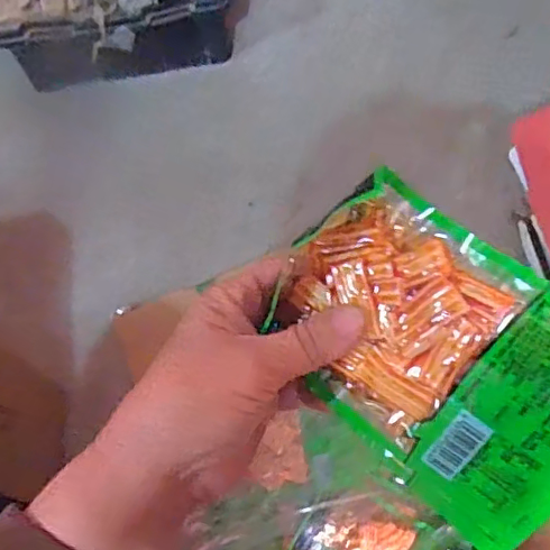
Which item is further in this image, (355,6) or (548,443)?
(355,6)

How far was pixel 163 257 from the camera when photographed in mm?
944

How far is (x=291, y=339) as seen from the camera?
26.5cm

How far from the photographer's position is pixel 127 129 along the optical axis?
998mm

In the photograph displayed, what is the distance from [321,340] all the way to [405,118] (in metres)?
0.71

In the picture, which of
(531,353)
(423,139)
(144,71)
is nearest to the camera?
(531,353)

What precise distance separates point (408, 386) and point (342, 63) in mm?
811

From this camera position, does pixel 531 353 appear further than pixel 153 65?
No

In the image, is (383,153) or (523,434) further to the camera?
(383,153)

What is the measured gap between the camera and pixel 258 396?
25.6 cm

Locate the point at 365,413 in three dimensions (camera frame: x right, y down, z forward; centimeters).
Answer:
(4.1, 6.3, 27.8)

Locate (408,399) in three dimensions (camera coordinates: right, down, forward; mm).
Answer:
(58, 54, 266)

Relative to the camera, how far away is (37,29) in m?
0.94

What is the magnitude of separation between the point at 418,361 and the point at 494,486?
62mm

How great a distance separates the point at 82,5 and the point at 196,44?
16.1cm

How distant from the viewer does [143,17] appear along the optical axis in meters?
0.92

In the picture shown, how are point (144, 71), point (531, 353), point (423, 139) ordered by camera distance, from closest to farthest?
point (531, 353) → point (423, 139) → point (144, 71)

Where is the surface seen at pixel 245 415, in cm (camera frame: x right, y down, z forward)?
(-1.2, 5.8, 25.4)

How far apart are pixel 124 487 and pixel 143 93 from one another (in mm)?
837

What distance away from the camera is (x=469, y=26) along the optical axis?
97.6 centimetres

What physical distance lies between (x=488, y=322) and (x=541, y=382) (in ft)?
0.10

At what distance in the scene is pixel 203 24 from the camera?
37.21 inches

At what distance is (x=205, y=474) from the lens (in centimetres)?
25.6
